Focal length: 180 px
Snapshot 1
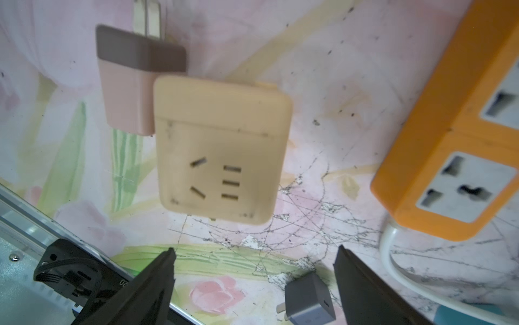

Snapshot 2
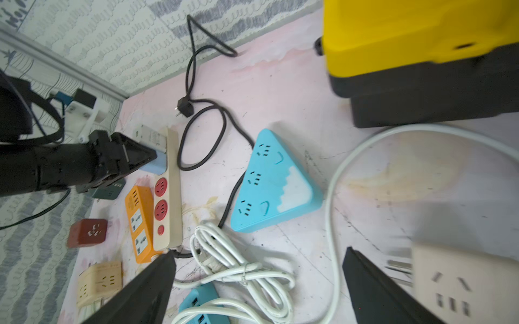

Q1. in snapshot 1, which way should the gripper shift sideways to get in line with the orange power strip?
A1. right

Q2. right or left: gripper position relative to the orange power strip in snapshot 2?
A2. right

